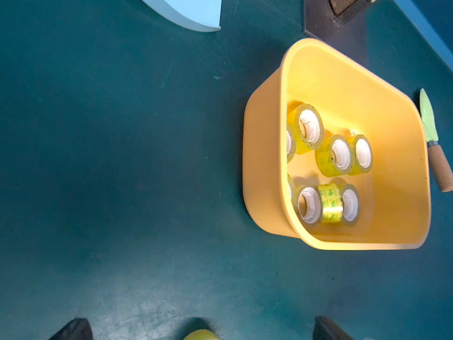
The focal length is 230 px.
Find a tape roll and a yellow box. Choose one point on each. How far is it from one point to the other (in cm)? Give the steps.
Tape roll: pixel (303, 117), depth: about 24.3 cm
Yellow box: pixel (359, 104), depth: about 26.2 cm
Offset in the image plane: about 7.6 cm
Depth offset = 26.2 - 24.3 = 1.9 cm
Distance = sqrt(offset in the image plane^2 + depth offset^2) = sqrt(7.6^2 + 1.9^2) = 7.8 cm
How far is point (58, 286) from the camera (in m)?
0.144
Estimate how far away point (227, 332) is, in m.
0.196
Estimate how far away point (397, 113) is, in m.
0.265
